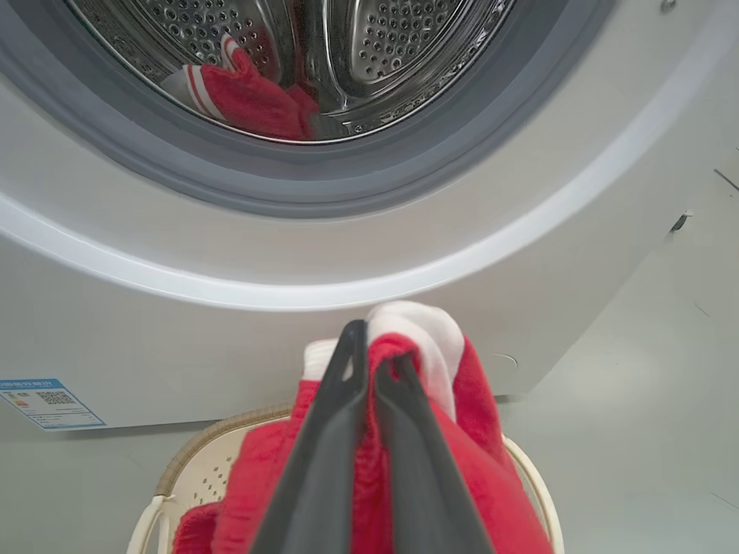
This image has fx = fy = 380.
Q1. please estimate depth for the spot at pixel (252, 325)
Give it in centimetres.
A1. about 28.9 cm

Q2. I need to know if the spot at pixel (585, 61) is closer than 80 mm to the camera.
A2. nope

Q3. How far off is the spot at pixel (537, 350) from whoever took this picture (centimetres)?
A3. about 38.6 cm

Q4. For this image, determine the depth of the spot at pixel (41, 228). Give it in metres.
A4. about 0.216 m

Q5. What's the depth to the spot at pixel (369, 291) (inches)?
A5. about 11.3 in

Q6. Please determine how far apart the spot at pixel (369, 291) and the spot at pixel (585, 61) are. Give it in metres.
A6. about 0.195 m

